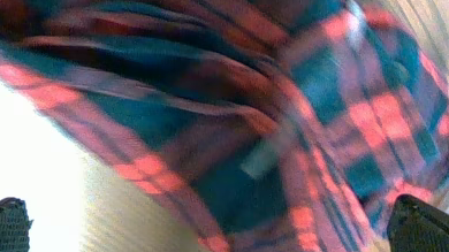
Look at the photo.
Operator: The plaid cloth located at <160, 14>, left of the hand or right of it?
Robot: Going by the photo, left.
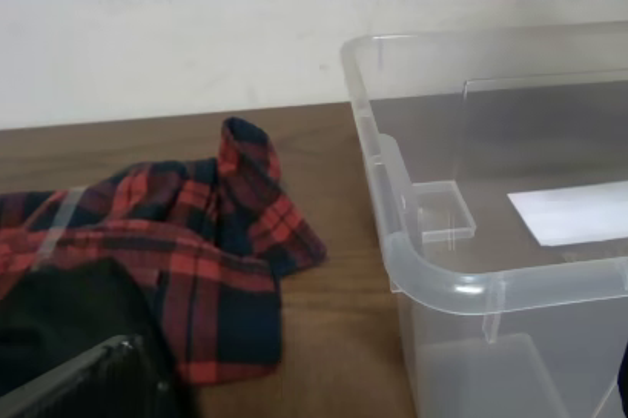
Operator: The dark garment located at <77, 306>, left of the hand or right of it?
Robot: Going by the photo, left.
